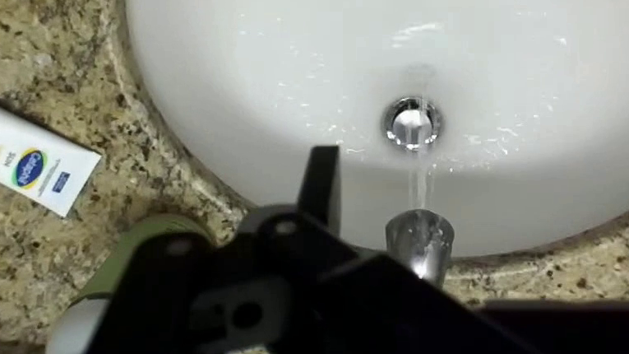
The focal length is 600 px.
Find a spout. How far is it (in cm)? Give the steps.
Pixel: (418, 232)
Edges: (386, 224), (450, 257)
Apparent span = √((450 − 386)² + (257 − 224)²) = 72 px
Actual span ≈ 4.3 cm
Depth = focal length × actual span / apparent span = 600 × 4.3 / 72 = 35.8 cm
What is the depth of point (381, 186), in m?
0.433
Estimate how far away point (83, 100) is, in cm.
40.5
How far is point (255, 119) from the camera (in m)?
0.421
